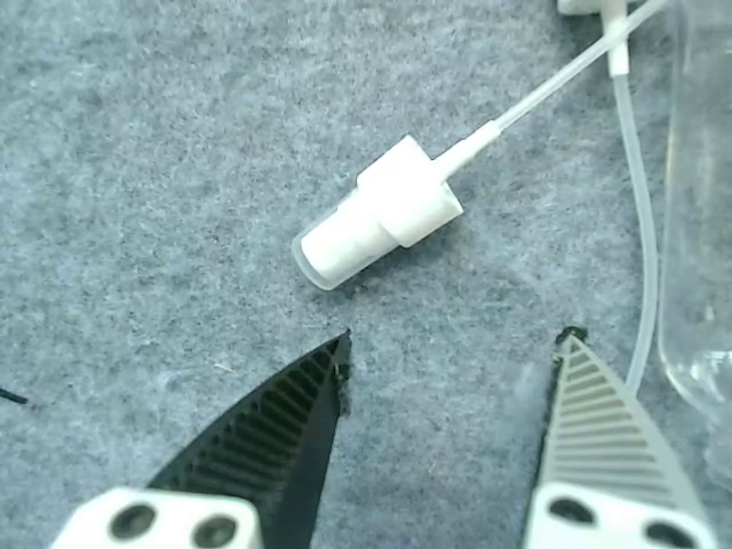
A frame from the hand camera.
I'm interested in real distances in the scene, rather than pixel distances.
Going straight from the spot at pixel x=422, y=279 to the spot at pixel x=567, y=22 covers 0.073 m.
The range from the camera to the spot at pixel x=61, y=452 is 0.162 m.
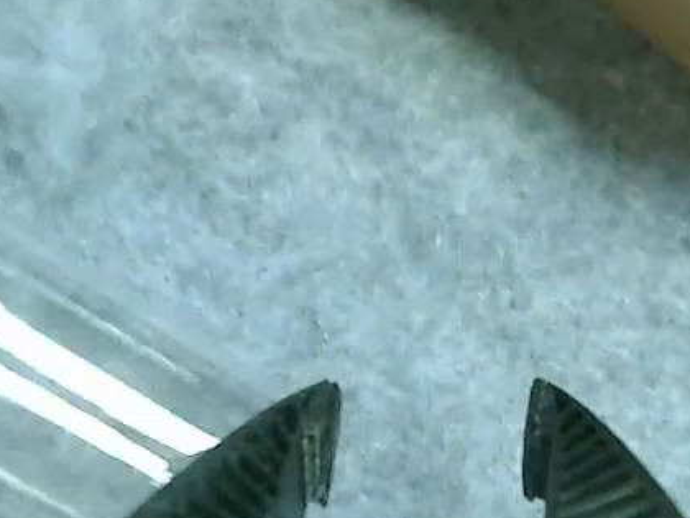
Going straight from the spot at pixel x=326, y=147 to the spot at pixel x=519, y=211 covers 0.041 m.
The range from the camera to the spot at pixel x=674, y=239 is 0.152 m.
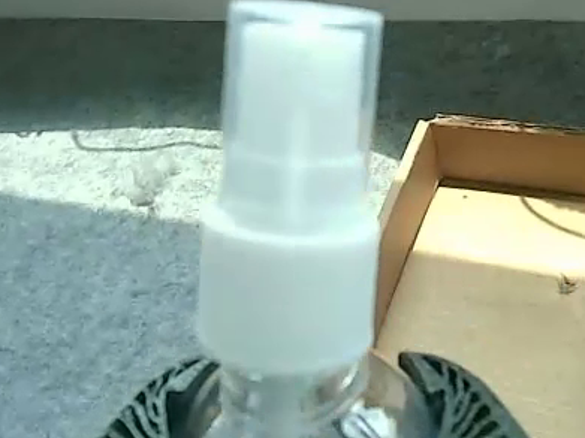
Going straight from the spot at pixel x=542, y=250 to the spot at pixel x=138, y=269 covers 0.213 m.
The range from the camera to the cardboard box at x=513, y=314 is 0.297 m.
